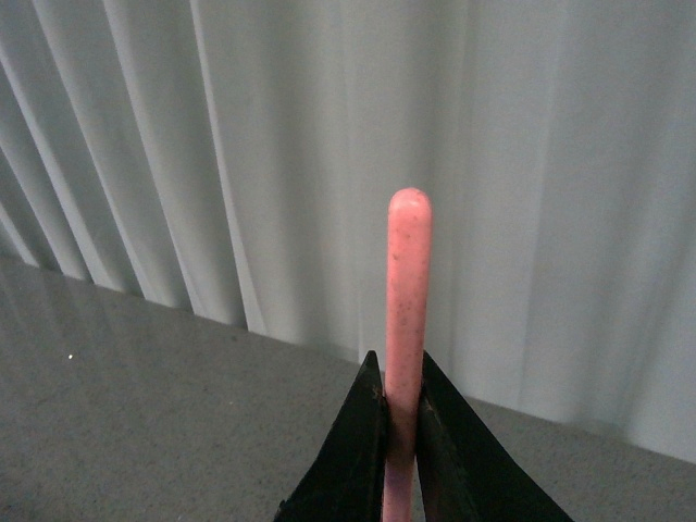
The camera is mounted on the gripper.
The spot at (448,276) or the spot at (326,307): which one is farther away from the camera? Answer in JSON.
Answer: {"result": "spot at (326,307)"}
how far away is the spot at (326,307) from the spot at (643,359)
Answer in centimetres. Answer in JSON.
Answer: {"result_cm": 40.3}
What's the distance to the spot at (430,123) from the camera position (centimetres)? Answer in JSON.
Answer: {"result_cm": 43.5}
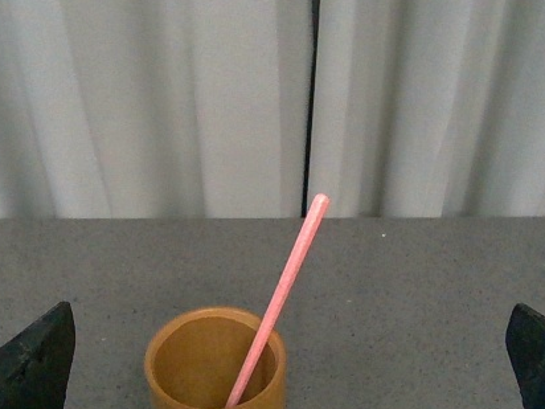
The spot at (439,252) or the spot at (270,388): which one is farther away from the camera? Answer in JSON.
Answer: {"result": "spot at (439,252)"}
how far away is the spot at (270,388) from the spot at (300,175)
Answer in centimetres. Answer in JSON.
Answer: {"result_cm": 40.2}
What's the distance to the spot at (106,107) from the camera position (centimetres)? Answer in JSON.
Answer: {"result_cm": 58.5}
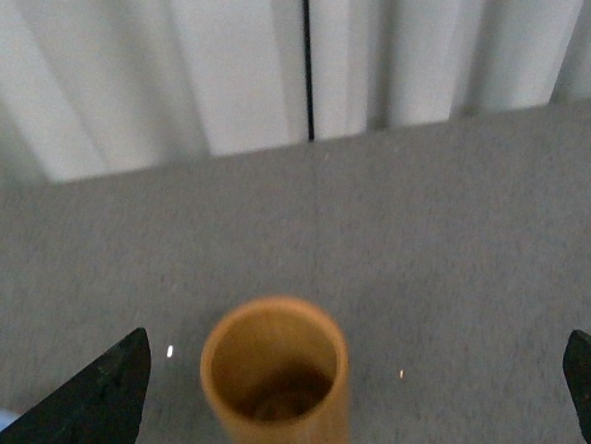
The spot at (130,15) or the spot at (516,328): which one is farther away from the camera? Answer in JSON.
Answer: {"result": "spot at (130,15)"}
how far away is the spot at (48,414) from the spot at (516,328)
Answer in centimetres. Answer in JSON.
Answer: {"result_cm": 41.5}
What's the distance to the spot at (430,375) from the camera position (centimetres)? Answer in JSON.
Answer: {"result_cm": 39.7}
